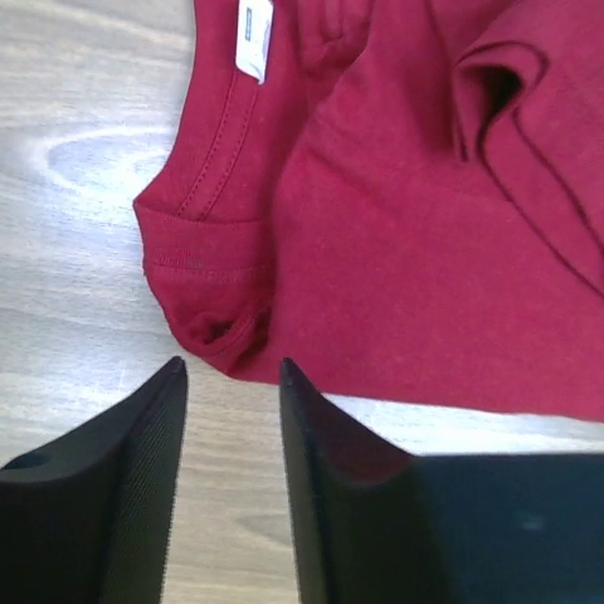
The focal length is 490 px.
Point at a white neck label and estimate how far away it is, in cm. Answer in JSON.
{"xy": [254, 38], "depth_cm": 17.3}
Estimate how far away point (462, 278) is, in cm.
19.4
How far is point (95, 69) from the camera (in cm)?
18.8
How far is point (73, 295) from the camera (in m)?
0.20
